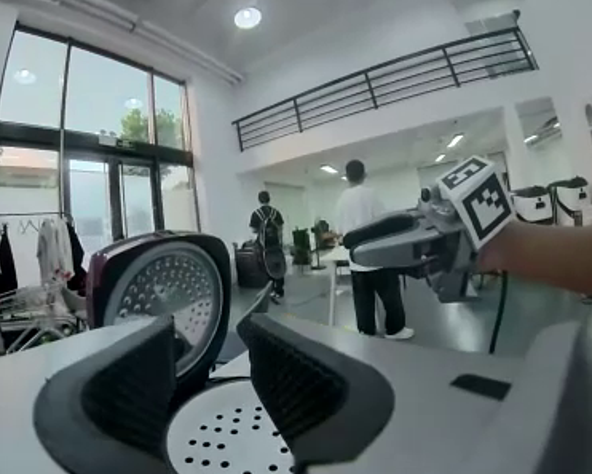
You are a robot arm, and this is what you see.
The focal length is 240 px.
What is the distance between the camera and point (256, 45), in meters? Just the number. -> 4.630
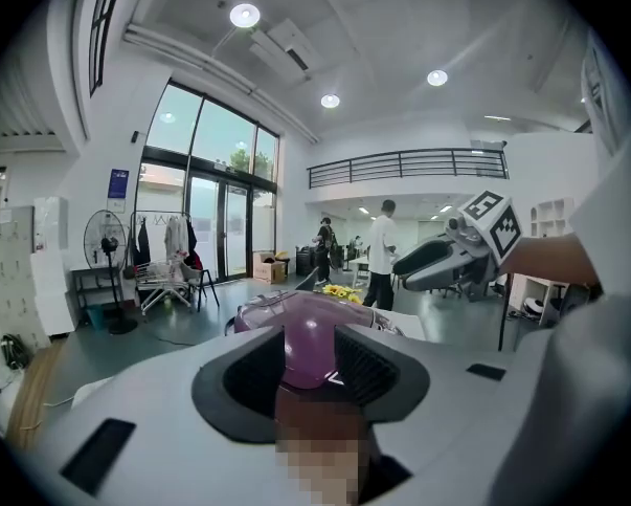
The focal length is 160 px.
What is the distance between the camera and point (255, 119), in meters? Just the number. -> 3.487
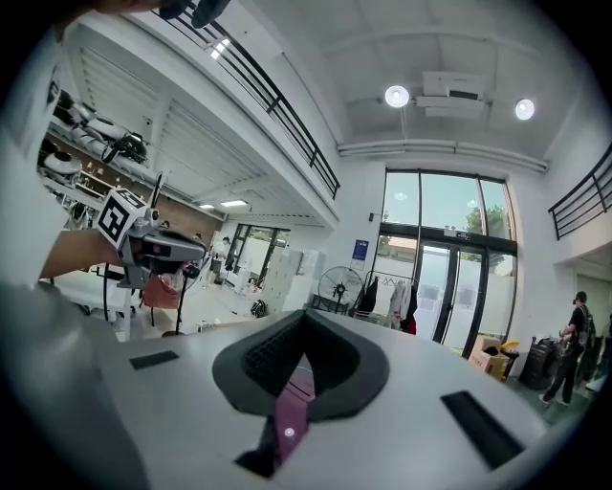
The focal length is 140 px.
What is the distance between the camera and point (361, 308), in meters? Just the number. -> 2.572
